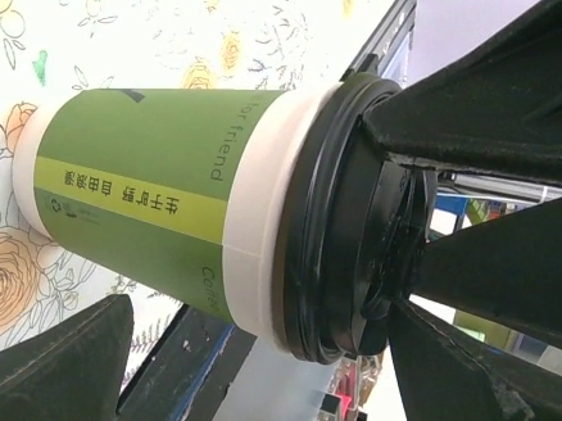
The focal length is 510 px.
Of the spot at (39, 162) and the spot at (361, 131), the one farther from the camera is the spot at (39, 162).
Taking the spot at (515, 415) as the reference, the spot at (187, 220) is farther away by 0.064 meters.
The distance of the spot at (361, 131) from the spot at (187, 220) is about 0.052 meters.
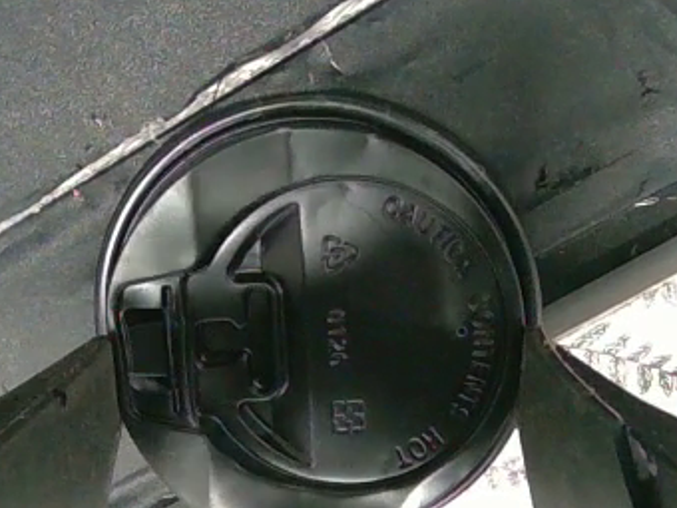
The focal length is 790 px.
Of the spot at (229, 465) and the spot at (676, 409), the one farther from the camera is the spot at (676, 409).
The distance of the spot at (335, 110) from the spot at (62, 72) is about 0.053 meters.
